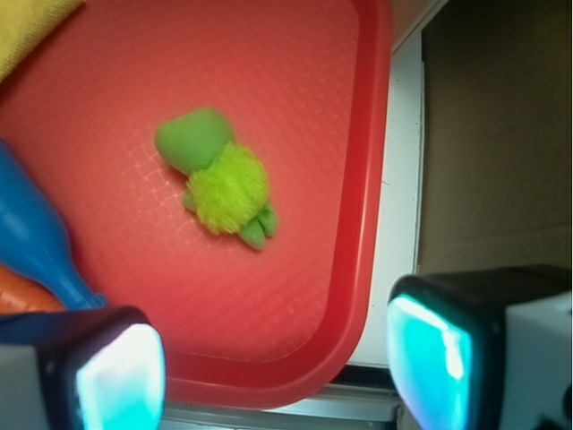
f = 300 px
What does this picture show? A small green plush toy with a fuzzy yellow-green middle lies in a red tray, with a blue object, an orange object and some yellow cloth at the left and two gripper fingers with glowing tips at the bottom.
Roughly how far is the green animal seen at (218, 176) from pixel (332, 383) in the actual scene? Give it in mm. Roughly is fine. 131 millimetres.
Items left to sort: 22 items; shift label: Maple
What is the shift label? Maple
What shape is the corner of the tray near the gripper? The corner is rounded.
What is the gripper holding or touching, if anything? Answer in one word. Nothing
